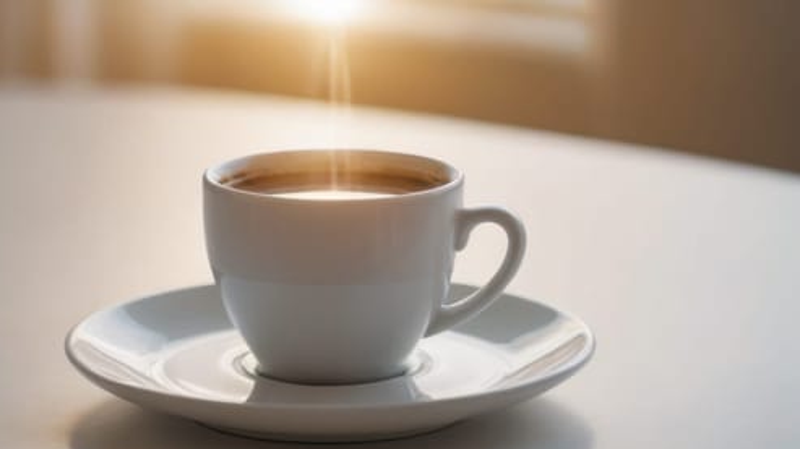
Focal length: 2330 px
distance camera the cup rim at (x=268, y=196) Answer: 65.0 centimetres
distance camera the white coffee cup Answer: 65.2 centimetres
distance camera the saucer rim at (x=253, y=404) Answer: 61.7 centimetres
